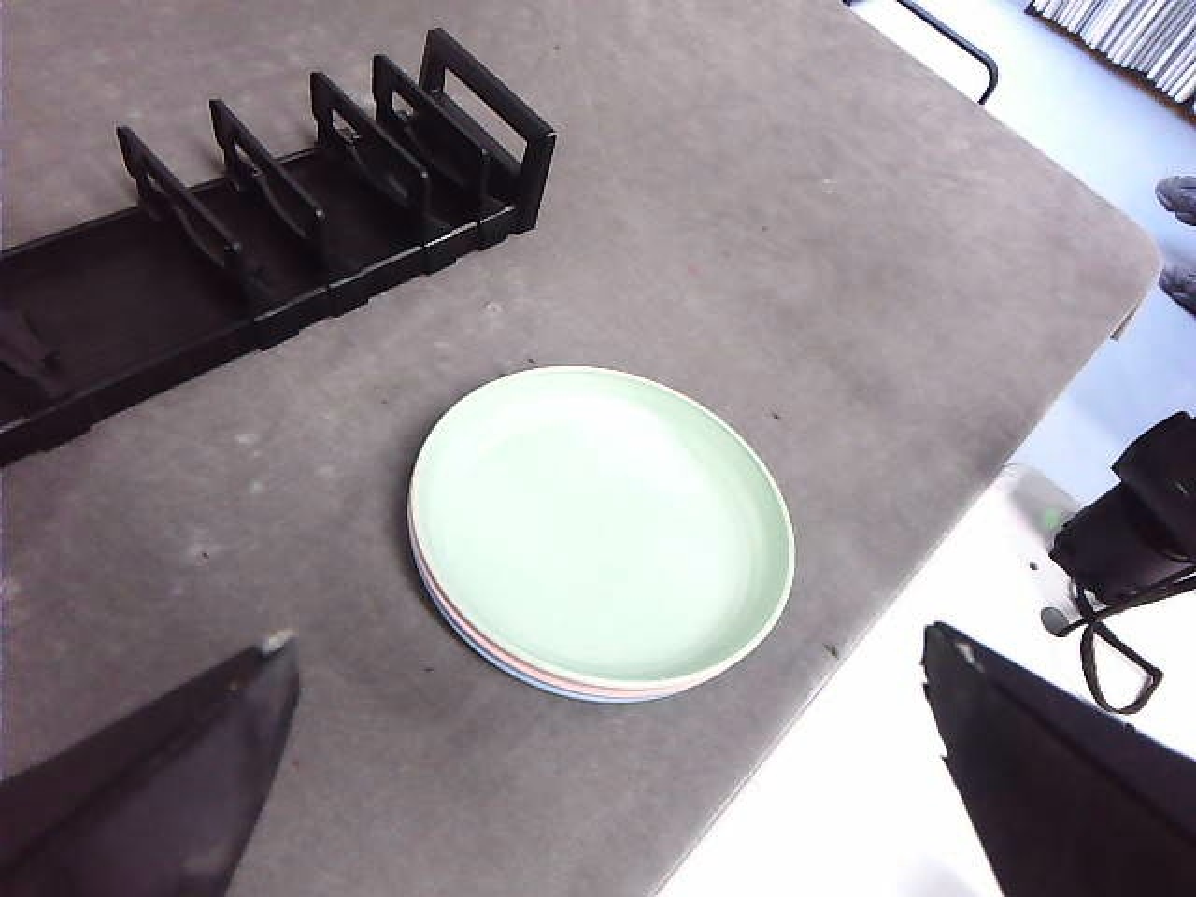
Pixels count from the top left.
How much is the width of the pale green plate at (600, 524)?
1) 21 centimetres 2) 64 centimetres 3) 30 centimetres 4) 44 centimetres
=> 1)
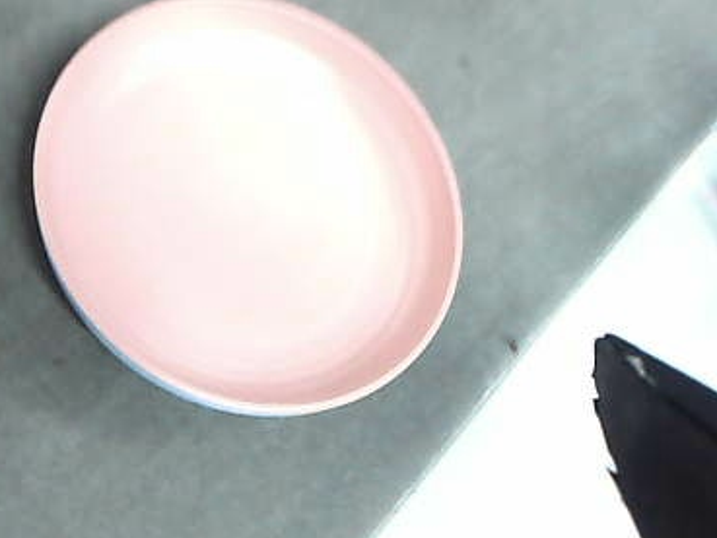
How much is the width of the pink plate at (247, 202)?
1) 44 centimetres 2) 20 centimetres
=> 2)
